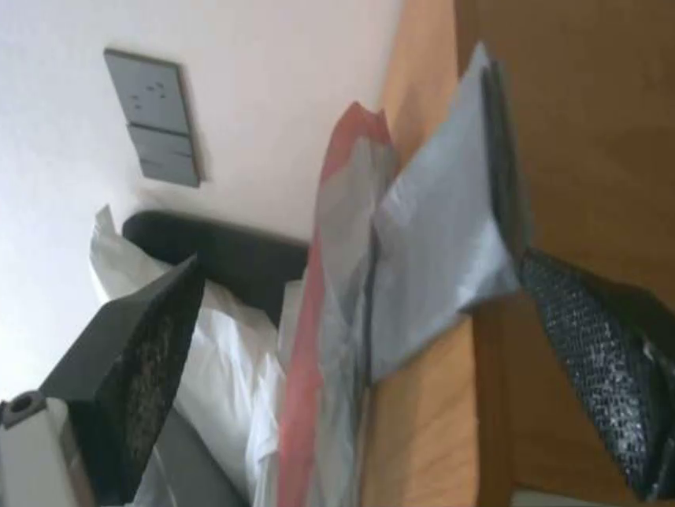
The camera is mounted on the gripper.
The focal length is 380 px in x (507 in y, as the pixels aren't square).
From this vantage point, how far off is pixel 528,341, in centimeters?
approximately 13.9 centimeters
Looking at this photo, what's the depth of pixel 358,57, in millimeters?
approximately 418 millimeters
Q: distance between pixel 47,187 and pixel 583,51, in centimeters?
approximately 76.9 centimeters
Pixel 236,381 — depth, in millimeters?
approximately 618 millimeters
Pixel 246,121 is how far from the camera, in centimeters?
approximately 49.8 centimeters
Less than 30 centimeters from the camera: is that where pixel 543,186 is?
yes
